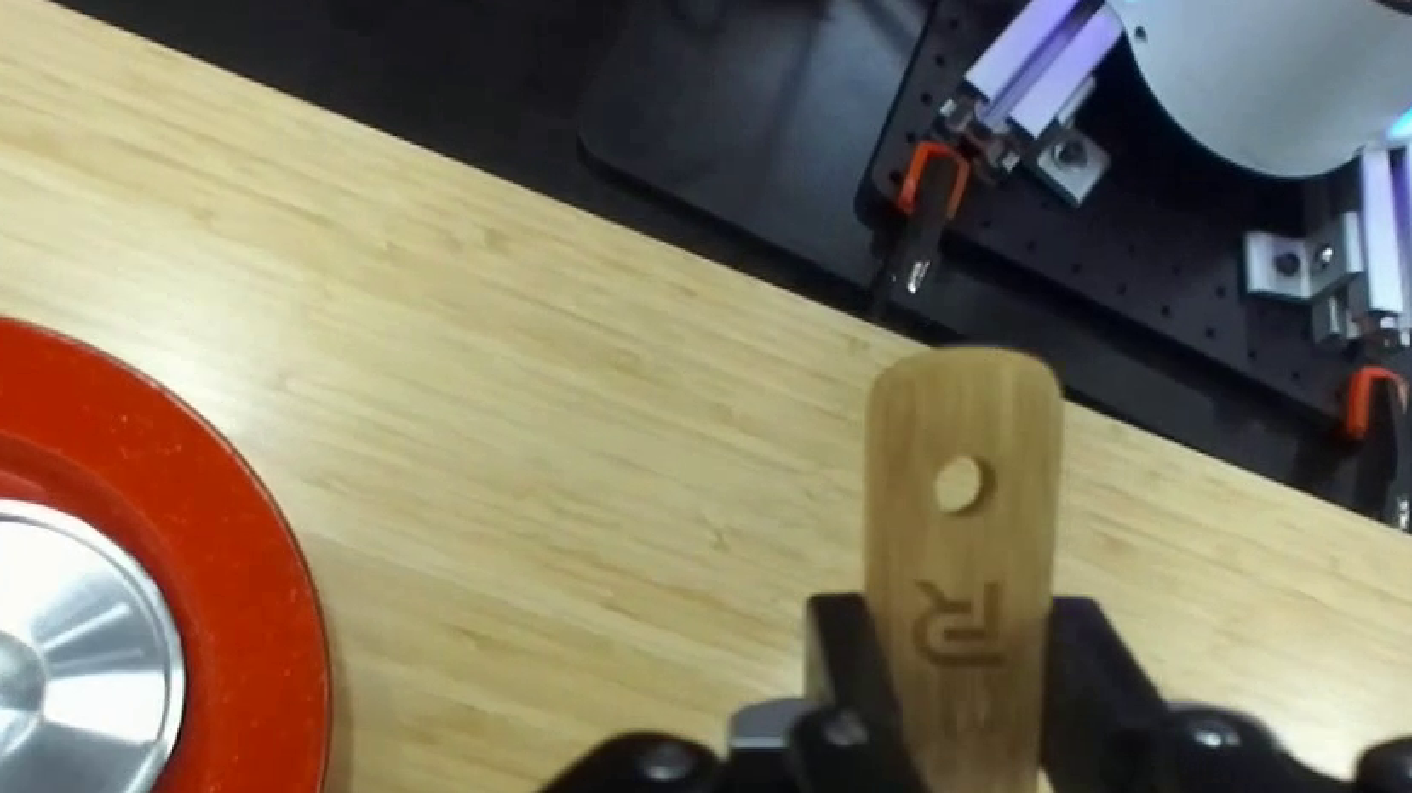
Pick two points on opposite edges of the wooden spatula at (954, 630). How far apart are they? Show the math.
Actual size ≈ 2.2 cm
Opposite edges: (877, 629), (1045, 633)
Size in pixels = √((1045 − 877)² + (633 − 629)²) = 168 px
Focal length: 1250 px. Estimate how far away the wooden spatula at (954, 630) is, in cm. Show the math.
Depth = focal length × actual size ÷ size in pixels = 1250 × 2.2 ÷ 168 = 16.4 cm
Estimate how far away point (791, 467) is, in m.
0.464
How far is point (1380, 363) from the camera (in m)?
0.656
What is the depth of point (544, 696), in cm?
41.6
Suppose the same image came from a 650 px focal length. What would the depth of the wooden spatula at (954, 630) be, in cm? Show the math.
Depth = focal length × actual size ÷ size in pixels = 650 × 2.2 ÷ 168 = 8.5 cm
